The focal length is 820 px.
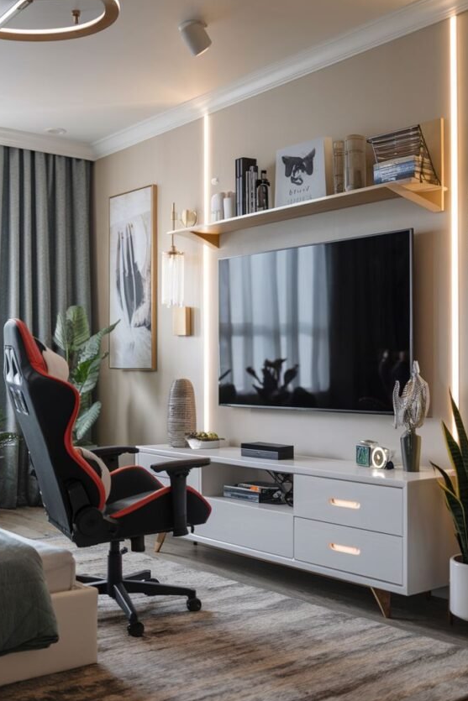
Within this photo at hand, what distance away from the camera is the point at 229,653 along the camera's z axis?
2.87 m

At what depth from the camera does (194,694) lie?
250 centimetres

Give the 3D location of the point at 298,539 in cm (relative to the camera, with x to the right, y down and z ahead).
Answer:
(30, 87, 372)

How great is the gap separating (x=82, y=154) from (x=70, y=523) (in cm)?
393

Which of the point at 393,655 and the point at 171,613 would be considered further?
the point at 171,613

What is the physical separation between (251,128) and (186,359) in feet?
4.91

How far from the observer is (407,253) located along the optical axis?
146 inches

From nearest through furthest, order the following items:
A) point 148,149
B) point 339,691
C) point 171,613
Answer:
point 339,691 → point 171,613 → point 148,149

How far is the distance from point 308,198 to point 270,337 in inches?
30.9

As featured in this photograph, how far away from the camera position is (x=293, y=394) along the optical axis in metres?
4.31

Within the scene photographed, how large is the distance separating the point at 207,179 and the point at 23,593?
3.24 meters

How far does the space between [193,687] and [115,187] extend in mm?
4242

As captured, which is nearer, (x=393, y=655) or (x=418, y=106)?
(x=393, y=655)

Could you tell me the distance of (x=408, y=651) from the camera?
9.39ft

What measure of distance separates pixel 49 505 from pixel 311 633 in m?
1.12

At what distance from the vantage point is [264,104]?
184 inches

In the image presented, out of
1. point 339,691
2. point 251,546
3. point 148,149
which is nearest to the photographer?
point 339,691

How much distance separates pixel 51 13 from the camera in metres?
3.79

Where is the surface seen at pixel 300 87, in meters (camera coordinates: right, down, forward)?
(0.36, -1.42, 4.44)

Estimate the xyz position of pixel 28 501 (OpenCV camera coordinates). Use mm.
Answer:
(-1484, 1096, 5912)

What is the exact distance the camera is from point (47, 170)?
614cm

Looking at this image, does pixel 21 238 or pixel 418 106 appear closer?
pixel 418 106

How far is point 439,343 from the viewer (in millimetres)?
3643
